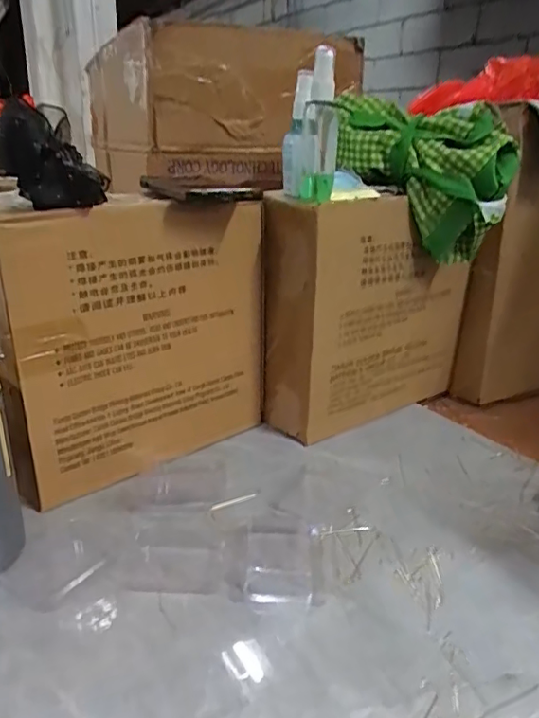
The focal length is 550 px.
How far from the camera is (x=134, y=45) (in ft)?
2.493

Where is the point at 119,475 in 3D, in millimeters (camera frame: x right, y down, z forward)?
(-154, 119, 563)

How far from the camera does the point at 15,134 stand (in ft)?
1.439

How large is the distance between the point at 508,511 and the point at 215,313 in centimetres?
35.7

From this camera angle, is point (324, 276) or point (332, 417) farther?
point (332, 417)

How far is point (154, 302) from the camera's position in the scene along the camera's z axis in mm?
542

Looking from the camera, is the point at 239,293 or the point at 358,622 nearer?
the point at 358,622

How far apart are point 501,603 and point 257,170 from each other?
631 mm

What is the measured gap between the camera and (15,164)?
0.480 m

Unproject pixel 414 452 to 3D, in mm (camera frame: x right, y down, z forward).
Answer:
(168, 109, 642)

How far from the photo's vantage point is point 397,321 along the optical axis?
0.687 meters

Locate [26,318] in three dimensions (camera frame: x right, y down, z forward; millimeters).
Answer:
(-200, -33, 454)

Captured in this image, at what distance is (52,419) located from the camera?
494 mm

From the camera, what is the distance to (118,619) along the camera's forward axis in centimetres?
40.1

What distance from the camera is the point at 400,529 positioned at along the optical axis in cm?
51.6

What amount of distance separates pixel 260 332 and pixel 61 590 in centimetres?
34.4

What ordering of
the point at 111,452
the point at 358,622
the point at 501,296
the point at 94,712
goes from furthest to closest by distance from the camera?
the point at 501,296 → the point at 111,452 → the point at 358,622 → the point at 94,712

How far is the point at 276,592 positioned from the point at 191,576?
7.0 centimetres

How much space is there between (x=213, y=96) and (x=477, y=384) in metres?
0.546

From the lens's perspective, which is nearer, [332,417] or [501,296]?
[332,417]

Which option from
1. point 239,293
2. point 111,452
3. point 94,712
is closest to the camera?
point 94,712

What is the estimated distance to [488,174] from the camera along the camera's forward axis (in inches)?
23.02

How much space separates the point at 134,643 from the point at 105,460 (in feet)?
0.676
